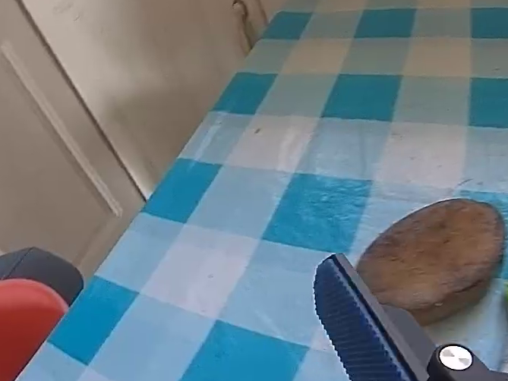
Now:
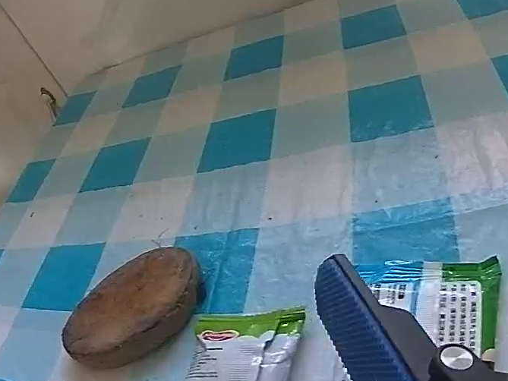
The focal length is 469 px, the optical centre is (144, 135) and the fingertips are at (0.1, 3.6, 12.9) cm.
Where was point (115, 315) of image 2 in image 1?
[422, 267]
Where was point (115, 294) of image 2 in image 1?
[415, 243]
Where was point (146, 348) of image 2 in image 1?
[451, 309]
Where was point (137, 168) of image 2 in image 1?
[393, 106]
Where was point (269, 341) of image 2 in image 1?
out of view
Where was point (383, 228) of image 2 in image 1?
out of view
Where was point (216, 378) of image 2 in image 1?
out of view
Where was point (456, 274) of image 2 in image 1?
out of view
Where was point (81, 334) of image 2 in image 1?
[381, 284]
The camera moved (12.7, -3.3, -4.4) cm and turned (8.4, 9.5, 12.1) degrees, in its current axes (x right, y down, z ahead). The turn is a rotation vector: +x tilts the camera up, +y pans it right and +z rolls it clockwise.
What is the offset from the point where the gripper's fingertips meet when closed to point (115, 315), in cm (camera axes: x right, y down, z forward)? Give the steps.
In image 1: (422, 267)
Lens distortion: too large to triangulate
Estimated depth ≈ 23.8 cm
Right of the camera ≈ -1.5 cm
Down from the camera ≈ 9.7 cm
From the fingertips = (right, down, depth) − fingertips = (-1.5, 9.7, 23.8) − (0.1, 3.6, 12.9) = (-1.6, 6.1, 10.9) cm
Between the fingers? no
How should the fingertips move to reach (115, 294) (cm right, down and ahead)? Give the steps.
In image 1: (415, 243)
Lens distortion: too large to triangulate
Estimated depth ≈ 25.2 cm
Right of the camera ≈ -1.6 cm
Down from the camera ≈ 8.9 cm
From the fingertips = (right, down, depth) − fingertips = (-1.6, 8.9, 25.2) − (0.1, 3.6, 12.9) = (-1.7, 5.3, 12.3) cm
Between the fingers? no
